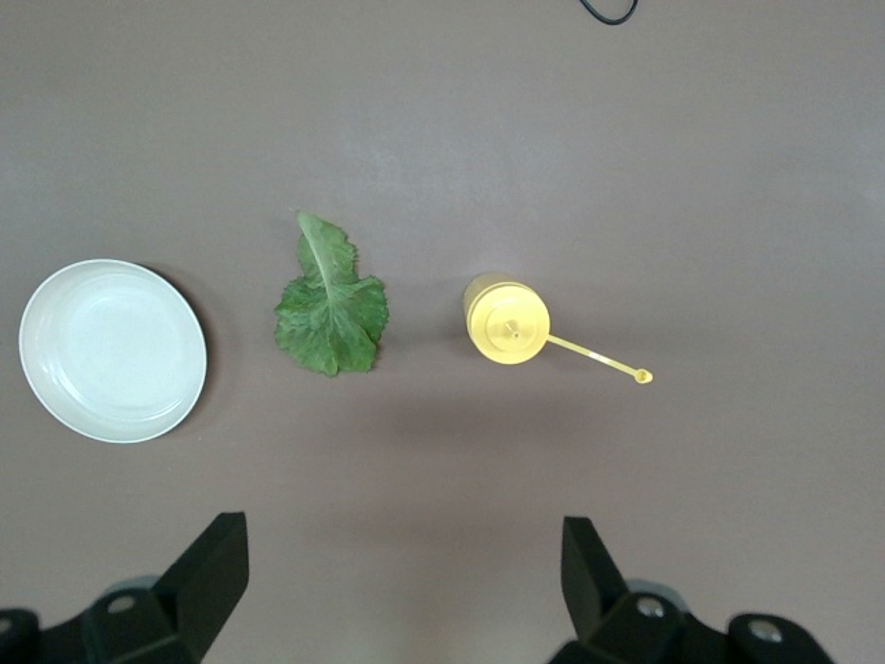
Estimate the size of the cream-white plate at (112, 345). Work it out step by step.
True size: about 20.1 cm
Opposite edges: (44, 281), (182, 419)
Apparent size = sqrt((182 - 44)^2 + (419 - 281)^2) = 195 px
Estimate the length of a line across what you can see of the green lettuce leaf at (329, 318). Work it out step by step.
True size: about 14.2 cm
Opposite edges: (317, 371), (348, 242)
Apparent size = sqrt((348 - 317)^2 + (371 - 242)^2) = 133 px
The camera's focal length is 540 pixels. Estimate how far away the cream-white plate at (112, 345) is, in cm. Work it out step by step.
Depth = focal length * true size / apparent size = 540 * 20.1 / 195 = 55.7 cm
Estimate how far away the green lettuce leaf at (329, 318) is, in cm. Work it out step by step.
Depth = focal length * true size / apparent size = 540 * 14.2 / 133 = 57.7 cm
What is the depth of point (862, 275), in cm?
56.0
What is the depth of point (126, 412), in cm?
58.8
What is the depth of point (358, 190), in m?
0.556
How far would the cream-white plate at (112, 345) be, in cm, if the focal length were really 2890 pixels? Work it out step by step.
Depth = focal length * true size / apparent size = 2890 * 20.1 / 195 = 297.9 cm
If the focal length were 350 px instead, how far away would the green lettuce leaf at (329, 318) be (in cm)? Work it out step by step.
Depth = focal length * true size / apparent size = 350 * 14.2 / 133 = 37.4 cm
